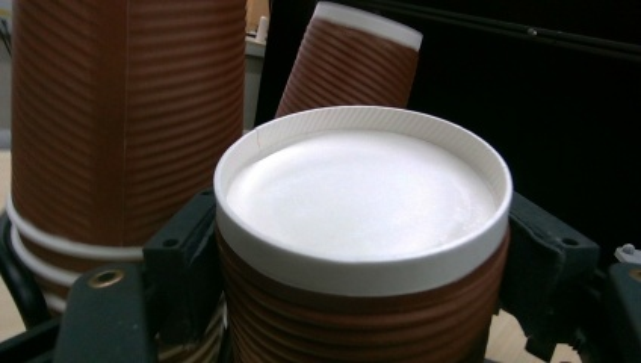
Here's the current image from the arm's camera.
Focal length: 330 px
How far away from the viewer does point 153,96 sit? 10.0 cm
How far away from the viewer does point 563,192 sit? 92.4 cm
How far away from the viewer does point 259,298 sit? 6.4 cm
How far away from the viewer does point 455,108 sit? 109.9 cm
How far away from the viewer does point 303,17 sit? 131.8 cm
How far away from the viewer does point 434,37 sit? 113.1 cm
